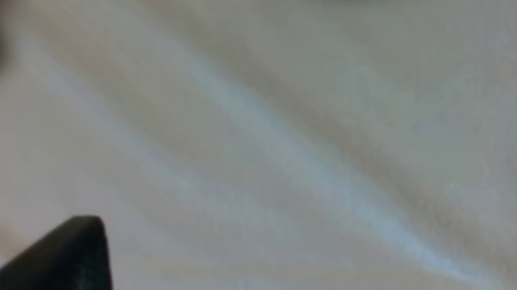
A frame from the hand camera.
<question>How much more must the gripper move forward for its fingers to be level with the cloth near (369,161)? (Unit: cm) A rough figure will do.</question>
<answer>20 cm</answer>
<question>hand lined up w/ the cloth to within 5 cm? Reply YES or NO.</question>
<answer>NO</answer>
